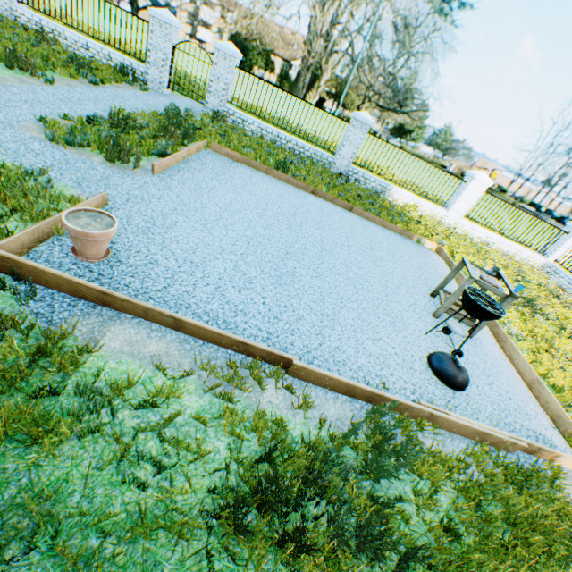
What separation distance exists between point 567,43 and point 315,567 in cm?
6941

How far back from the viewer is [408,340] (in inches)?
174

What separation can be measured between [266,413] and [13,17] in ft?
54.5

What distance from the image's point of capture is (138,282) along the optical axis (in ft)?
10.8

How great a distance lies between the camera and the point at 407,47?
5053 centimetres

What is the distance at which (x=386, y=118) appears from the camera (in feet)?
188

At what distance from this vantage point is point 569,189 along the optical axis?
161ft

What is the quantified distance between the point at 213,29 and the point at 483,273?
219ft

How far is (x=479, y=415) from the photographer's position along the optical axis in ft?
12.4

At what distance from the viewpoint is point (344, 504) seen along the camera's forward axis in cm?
239

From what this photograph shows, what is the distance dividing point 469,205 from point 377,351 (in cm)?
1177

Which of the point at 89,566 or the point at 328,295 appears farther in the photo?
the point at 328,295

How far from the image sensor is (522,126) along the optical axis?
4947cm

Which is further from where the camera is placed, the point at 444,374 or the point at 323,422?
the point at 444,374

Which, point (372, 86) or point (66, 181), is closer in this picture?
point (66, 181)

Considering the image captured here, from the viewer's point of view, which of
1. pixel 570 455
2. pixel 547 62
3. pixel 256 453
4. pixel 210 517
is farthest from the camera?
pixel 547 62

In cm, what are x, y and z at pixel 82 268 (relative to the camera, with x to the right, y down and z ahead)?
(-226, -19, 318)

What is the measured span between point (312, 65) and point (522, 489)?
68022 millimetres

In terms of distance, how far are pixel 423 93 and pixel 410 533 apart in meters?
68.1

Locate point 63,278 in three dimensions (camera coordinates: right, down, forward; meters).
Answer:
(-2.14, -0.07, 2.75)

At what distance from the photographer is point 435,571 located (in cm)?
222

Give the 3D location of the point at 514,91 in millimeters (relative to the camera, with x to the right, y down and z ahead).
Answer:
(38599, -32859, 48344)

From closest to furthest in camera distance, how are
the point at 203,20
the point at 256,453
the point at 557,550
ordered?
1. the point at 256,453
2. the point at 557,550
3. the point at 203,20
